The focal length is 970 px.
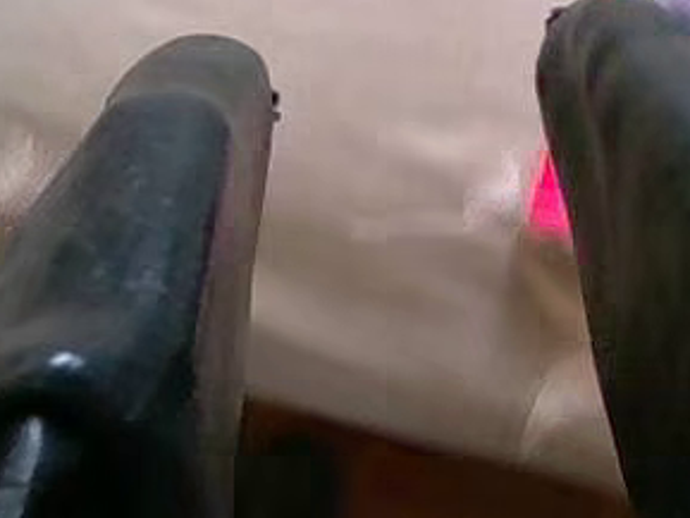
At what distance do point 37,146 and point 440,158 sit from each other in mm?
117

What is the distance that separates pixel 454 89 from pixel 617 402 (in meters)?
0.20

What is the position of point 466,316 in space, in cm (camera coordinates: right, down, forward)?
(3.6, 1.7, 28.6)

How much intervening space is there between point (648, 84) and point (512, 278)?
0.685 feet

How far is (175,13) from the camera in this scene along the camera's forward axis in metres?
0.27

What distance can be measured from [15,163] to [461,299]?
137 millimetres

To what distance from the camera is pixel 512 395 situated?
0.969ft

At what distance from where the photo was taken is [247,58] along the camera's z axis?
0.09 metres

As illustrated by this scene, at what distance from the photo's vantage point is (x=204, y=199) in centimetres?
6.6

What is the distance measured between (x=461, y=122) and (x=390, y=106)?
0.02m

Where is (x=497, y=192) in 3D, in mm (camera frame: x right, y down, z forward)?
(44, -19, 273)

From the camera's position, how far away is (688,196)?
65mm

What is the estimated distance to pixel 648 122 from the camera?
0.07 metres

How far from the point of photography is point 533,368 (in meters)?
0.29

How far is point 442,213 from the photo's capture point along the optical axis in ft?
0.91

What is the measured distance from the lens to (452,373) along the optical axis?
0.29 metres

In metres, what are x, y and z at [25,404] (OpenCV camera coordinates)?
(-0.022, 0.010, 0.068)

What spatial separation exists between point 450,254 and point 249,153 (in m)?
0.21
